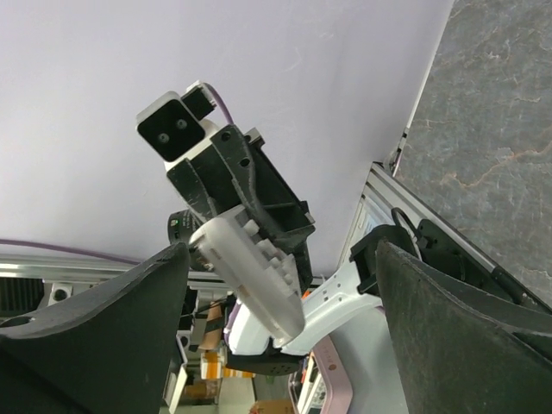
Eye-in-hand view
<question>how much do we shift the wrist sideways to center the fingers on the remote at column 252, row 267
Tell me briefly.</question>
<answer>Looks like 10mm to the left.</answer>
